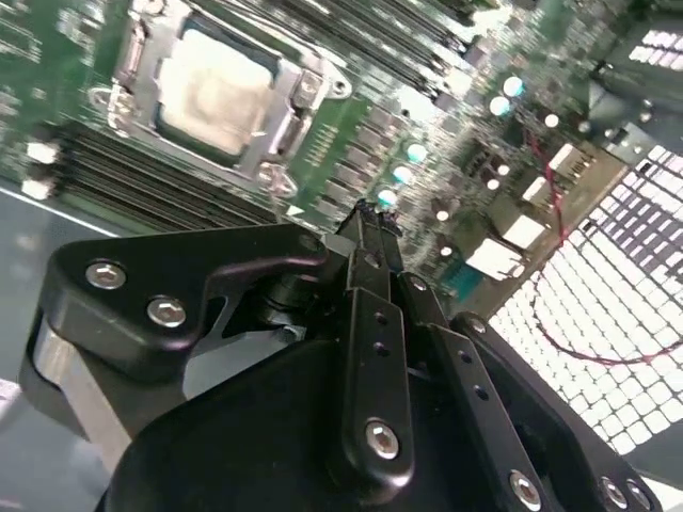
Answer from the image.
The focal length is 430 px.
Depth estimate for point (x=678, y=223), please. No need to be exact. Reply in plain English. Point (x=678, y=223) appears at a camera distance of 14 cm.
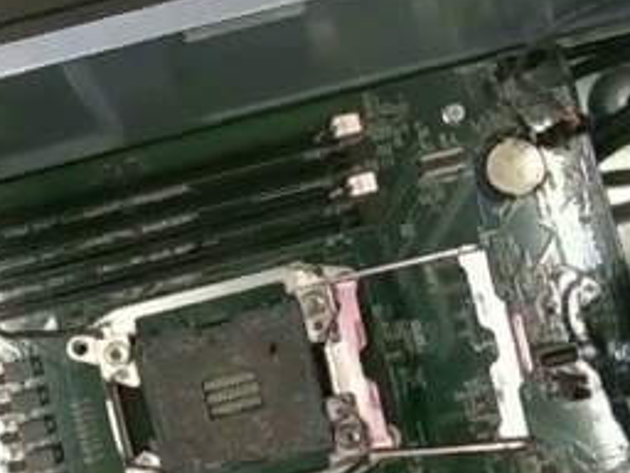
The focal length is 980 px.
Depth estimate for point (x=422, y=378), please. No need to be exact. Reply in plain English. Point (x=422, y=378) appears at a camera distance of 34 cm.
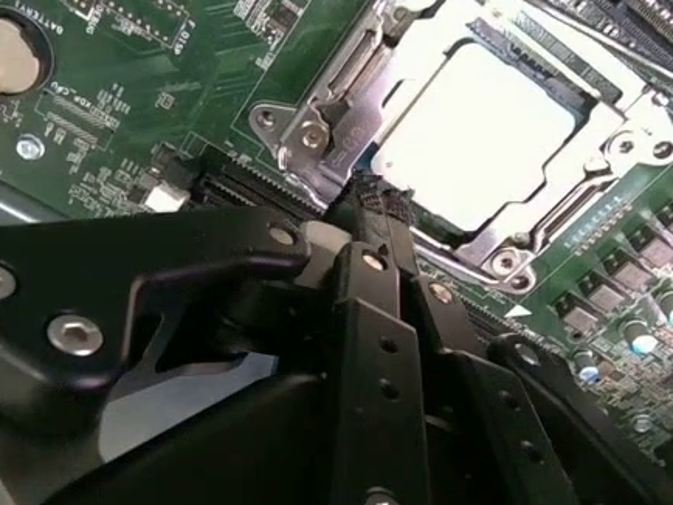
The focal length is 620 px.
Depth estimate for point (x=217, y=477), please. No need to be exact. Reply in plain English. Point (x=217, y=477) appears at a camera distance of 7 cm.
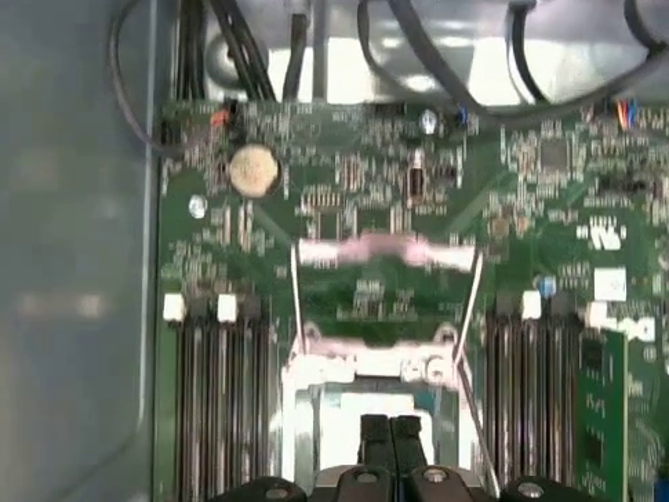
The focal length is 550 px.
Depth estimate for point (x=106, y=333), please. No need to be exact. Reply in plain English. Point (x=106, y=333) appears at a camera distance of 19 cm.
